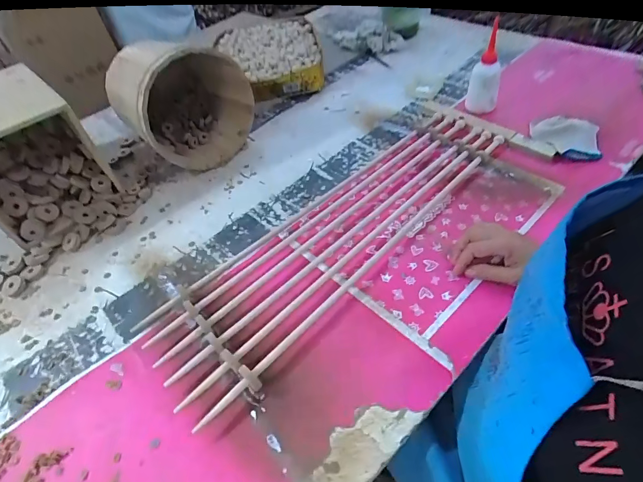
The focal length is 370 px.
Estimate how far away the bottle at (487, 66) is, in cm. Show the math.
Edges: (498, 15), (475, 114)
True size ≈ 20.9 cm
Size in pixels = √((498 − 475)² + (114 − 15)²) = 102 px
Distance from the camera = focal length × true size ÷ size in pixels = 370 × 20.9 ÷ 102 = 75.8 cm
